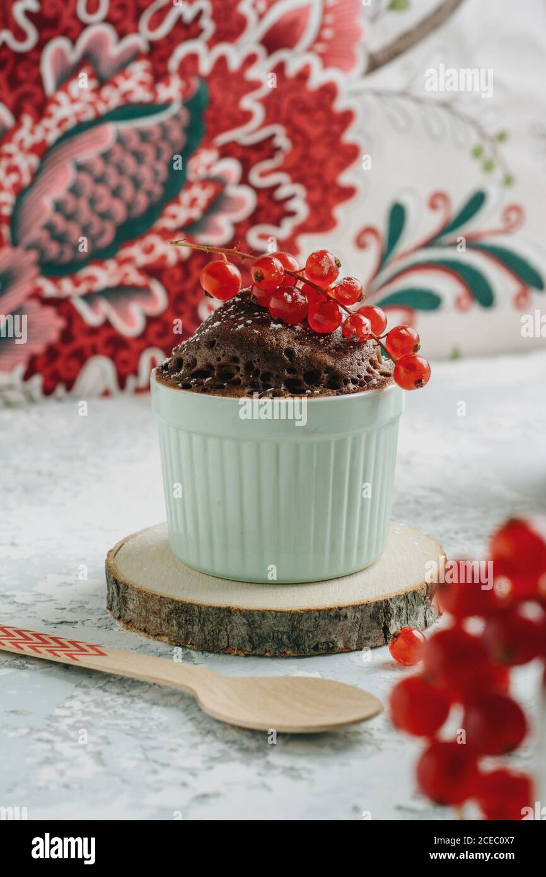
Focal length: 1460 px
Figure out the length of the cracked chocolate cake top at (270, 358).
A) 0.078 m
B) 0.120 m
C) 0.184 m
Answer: A
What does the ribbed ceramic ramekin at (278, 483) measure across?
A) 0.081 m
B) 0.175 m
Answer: A
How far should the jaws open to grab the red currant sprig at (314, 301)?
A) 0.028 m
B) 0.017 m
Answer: A
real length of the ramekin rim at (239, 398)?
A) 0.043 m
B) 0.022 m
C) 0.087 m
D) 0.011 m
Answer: C
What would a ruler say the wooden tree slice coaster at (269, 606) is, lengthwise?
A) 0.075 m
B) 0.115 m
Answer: B
